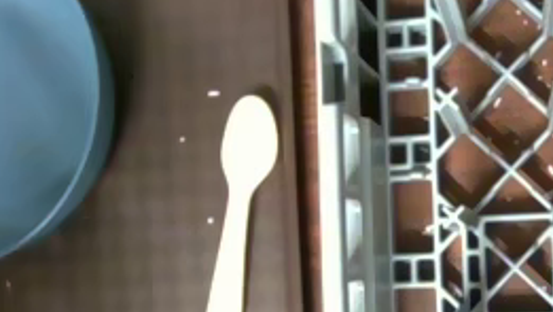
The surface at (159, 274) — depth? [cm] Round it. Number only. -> 44
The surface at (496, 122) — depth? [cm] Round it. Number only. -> 38
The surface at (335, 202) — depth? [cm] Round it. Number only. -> 31
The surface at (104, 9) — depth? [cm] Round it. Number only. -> 48
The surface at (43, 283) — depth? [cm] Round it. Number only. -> 47
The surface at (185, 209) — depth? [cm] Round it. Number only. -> 44
